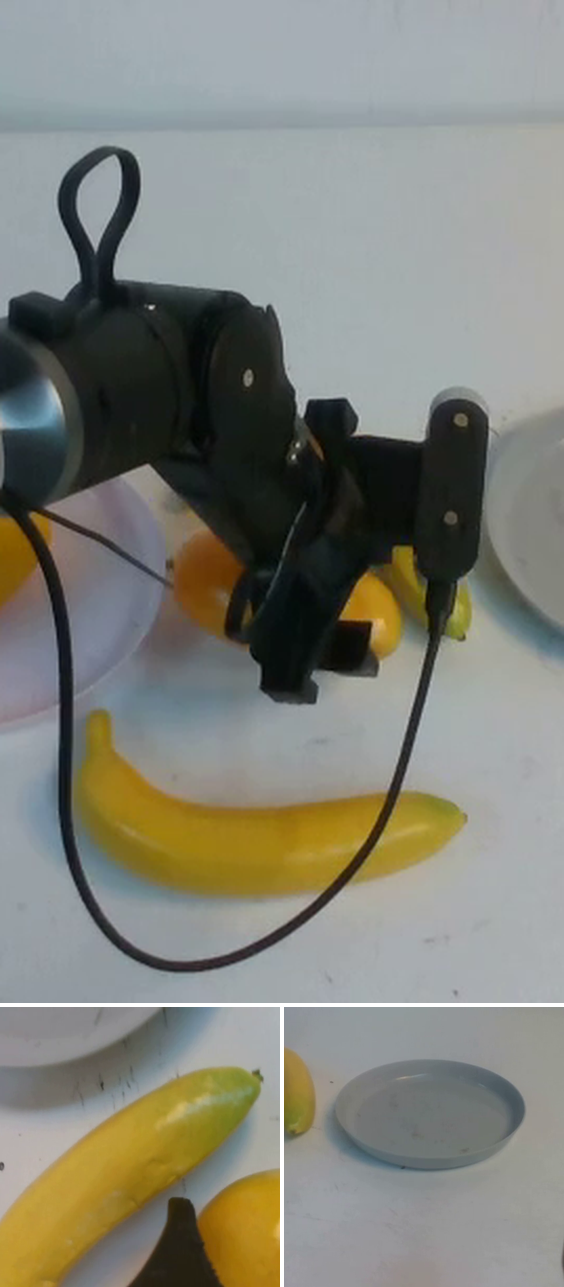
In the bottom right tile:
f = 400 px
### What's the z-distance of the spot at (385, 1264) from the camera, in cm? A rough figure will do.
The depth is 28 centimeters.

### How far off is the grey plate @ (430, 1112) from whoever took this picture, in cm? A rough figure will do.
The grey plate @ (430, 1112) sits about 43 centimeters away.

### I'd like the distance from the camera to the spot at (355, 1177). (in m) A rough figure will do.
About 0.36 meters from the camera.

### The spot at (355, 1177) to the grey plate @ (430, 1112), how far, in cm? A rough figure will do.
approx 12 centimeters

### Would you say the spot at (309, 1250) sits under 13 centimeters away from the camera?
No.

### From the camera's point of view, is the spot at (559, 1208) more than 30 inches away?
No.

